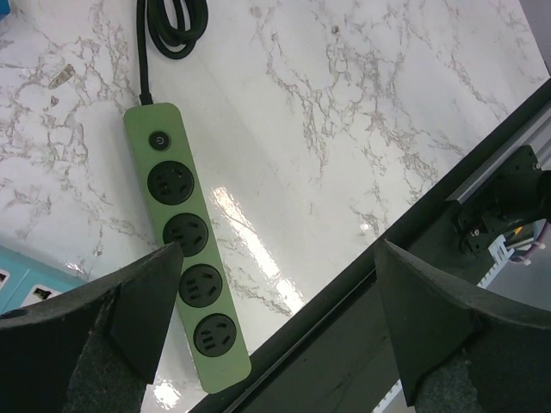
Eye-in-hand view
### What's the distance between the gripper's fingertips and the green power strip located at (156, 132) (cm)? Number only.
17.7

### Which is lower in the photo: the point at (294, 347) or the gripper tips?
the point at (294, 347)

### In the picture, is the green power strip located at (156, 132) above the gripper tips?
yes

